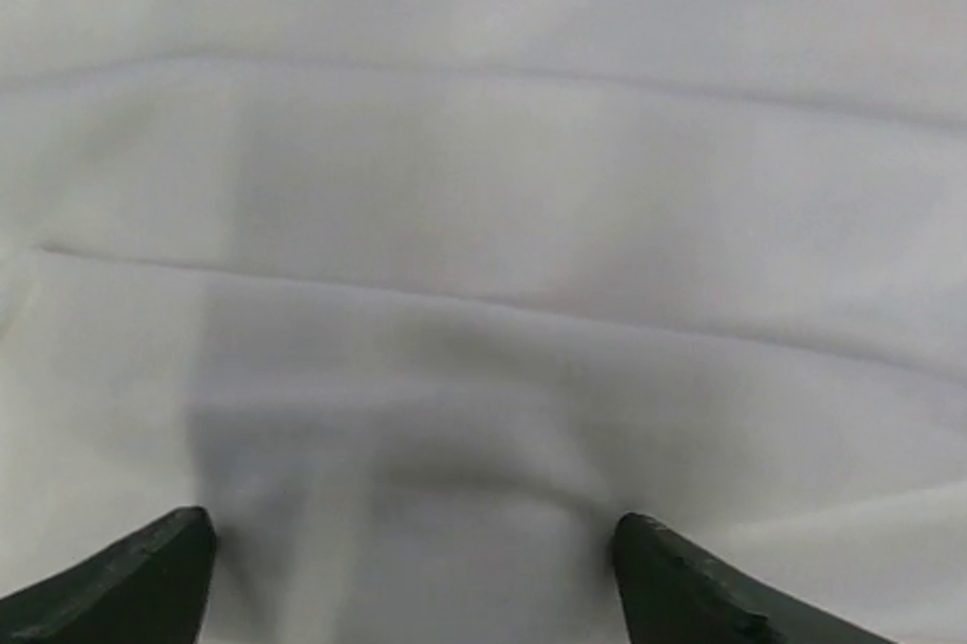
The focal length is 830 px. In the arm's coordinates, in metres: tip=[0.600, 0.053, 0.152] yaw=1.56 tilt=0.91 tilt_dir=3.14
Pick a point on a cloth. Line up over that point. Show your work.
Cloth: pixel (423, 242)
Where the gripper would land: (412, 536)
Error right in the image ≈ 0.000 m
Error up in the image ≈ 0.056 m
Image right, in the arm's axes = (cos(yaw), sin(yaw)) = (cos(1.56), sin(1.56)) = (0.011, 1.000)
Image up, in the arm's axes = (-sin(yaw), cos(yaw)) = (-1.000, 0.011)
Move = error right × image right + error up × image up = 0.000 × (0.011, 1.000) + 0.056 × (-1.000, 0.011) = (-0.056, 0.001) m
New position = tip + move = (0.600, 0.053) + (-0.056, 0.001) = (0.544, 0.054) m
Distance to move = √((-0.056)² + 0.001²) = 0.056 m
Lined up before the move (within 0.02 m)? 0.056 ≥ 0.02, so no
